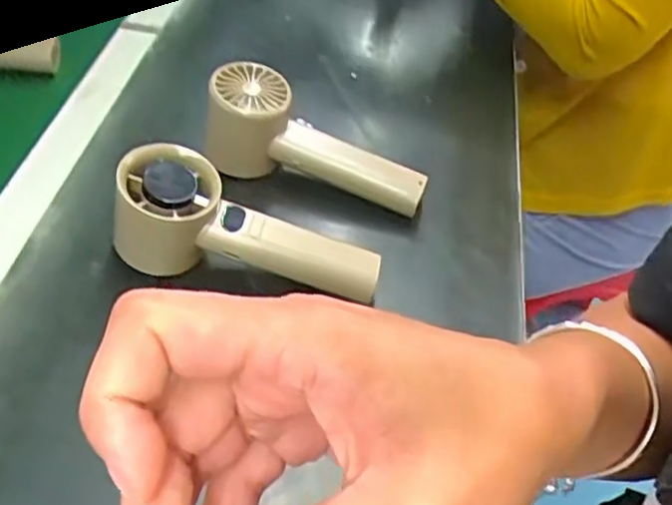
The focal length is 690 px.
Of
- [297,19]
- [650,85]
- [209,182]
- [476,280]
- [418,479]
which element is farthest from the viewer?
[297,19]

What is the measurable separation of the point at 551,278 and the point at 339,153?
42.5 cm

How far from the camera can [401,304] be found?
456 millimetres

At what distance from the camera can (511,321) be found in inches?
17.46

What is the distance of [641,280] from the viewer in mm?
316

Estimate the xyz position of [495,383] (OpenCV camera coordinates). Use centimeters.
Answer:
(4.0, 3.3, 17.3)

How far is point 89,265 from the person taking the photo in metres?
0.42

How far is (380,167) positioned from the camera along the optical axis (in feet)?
1.51

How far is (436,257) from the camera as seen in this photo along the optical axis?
458 mm

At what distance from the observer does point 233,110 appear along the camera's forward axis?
443 mm

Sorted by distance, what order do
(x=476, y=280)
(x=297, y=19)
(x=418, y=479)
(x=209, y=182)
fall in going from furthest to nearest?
(x=297, y=19) > (x=476, y=280) > (x=209, y=182) > (x=418, y=479)

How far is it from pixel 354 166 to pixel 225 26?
0.22 metres

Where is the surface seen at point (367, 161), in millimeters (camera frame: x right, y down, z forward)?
(21, -61, 463)

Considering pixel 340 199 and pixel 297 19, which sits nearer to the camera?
pixel 340 199

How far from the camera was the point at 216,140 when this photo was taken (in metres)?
0.47

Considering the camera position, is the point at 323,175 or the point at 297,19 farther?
the point at 297,19

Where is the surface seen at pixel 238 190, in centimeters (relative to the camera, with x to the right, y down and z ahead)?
(-6.7, -4.3, 47.4)

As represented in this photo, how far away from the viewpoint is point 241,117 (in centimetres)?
44.4

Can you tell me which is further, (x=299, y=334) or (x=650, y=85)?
(x=650, y=85)

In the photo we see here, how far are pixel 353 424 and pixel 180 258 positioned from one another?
0.859 feet

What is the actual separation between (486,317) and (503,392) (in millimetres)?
280

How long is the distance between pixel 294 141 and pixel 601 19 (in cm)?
24.6
